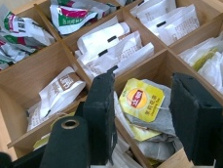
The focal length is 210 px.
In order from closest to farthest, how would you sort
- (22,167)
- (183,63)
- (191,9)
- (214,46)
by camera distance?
1. (22,167)
2. (183,63)
3. (214,46)
4. (191,9)

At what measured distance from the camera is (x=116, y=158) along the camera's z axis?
14.5 centimetres

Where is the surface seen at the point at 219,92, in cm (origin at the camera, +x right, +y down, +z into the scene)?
(7.8, 0.6, 14.8)

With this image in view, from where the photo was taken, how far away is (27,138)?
0.499ft

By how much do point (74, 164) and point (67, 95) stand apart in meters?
0.130

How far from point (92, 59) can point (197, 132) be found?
13.8cm

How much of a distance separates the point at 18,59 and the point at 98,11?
0.297 feet

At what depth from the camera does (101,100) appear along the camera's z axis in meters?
0.076

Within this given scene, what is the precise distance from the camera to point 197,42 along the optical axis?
0.190m

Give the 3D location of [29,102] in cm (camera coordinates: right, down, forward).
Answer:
(-8.7, 2.0, 23.3)

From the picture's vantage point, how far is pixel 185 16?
0.684 feet

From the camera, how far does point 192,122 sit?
7.2cm

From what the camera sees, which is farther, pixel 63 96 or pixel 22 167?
pixel 63 96

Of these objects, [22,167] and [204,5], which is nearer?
[22,167]

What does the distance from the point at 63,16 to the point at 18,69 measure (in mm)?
76

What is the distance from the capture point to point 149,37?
0.616ft

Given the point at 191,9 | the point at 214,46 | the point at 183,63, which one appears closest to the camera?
the point at 183,63

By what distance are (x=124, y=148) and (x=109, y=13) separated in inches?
5.25

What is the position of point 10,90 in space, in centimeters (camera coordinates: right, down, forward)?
(-9.5, 0.6, 20.6)

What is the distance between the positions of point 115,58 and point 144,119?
0.064m

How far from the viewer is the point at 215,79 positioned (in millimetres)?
153

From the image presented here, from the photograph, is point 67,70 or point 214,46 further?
point 67,70

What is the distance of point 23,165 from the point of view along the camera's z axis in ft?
0.215
